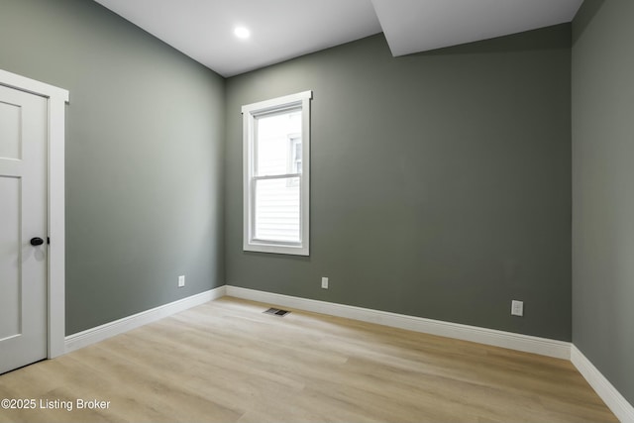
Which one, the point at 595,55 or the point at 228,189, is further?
the point at 228,189

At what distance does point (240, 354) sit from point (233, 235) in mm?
1821

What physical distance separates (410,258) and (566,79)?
1.93 metres

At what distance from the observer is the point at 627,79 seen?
5.07 ft

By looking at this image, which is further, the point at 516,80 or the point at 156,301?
the point at 156,301

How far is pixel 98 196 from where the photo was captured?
2482mm

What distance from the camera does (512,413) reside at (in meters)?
1.59

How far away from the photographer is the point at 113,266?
2.59 m

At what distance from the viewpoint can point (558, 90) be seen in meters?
2.23

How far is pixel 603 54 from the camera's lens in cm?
176

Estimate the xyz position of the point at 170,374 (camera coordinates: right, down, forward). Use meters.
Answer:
(-1.04, 1.16, 1.96)

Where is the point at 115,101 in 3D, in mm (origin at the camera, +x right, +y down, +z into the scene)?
(-1903, -1038, 2607)

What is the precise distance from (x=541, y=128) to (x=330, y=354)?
2.54m

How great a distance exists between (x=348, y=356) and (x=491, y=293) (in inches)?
54.1

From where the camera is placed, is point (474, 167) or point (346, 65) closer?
point (474, 167)

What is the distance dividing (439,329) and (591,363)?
1.02 metres

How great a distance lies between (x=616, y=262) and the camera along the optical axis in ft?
5.35

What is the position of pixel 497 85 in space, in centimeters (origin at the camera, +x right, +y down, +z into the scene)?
(158, -110, 241)

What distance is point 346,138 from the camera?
3.04 metres

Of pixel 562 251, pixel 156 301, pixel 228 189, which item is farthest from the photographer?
pixel 228 189

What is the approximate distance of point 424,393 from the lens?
1.76 metres

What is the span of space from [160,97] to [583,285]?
418 cm

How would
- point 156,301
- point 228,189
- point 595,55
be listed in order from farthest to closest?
point 228,189
point 156,301
point 595,55
